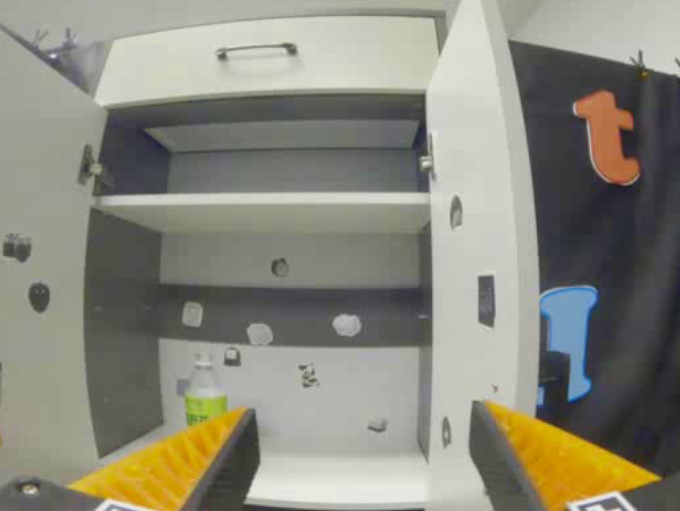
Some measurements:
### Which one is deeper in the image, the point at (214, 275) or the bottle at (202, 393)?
The point at (214, 275) is the more distant one.

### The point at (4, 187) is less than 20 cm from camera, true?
No

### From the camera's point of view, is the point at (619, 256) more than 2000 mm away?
No

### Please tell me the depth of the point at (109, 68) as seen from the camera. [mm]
About 530 mm.

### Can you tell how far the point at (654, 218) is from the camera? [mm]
Close to 882 mm.

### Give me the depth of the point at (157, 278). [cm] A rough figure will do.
It's about 79 cm away.

